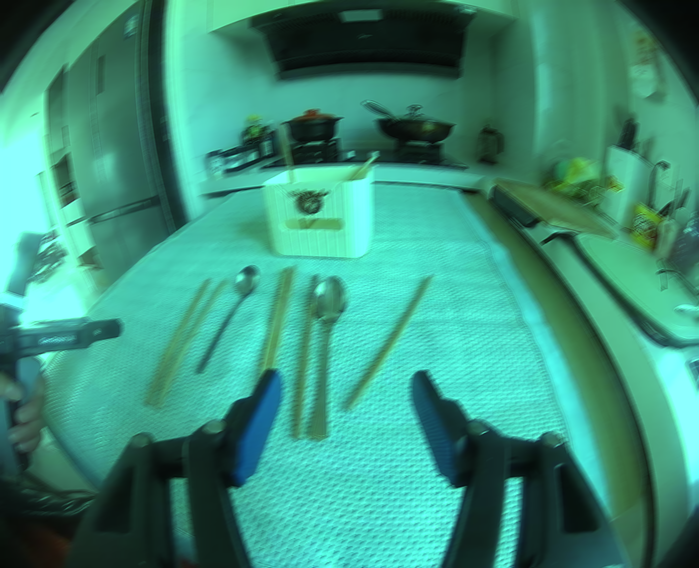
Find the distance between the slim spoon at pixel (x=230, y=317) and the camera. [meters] 0.317 m
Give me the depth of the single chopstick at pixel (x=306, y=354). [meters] 0.265 m
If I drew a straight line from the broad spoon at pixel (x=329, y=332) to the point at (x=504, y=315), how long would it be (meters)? 0.220 m
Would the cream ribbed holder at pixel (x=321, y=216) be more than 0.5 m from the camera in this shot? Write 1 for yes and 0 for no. 0
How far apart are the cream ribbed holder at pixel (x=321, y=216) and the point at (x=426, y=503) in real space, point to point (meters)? 0.367 m
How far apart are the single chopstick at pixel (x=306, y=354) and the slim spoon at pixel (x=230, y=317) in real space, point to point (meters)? 0.123 m
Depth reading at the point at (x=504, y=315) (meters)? 0.298 m
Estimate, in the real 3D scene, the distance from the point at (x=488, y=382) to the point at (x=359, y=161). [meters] 0.844 m
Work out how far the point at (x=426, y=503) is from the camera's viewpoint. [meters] 0.145 m
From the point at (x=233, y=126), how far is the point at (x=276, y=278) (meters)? 1.113 m
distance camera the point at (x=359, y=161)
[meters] 0.844 m
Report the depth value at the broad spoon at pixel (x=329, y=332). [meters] 0.289 m
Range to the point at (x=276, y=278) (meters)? 0.380 m
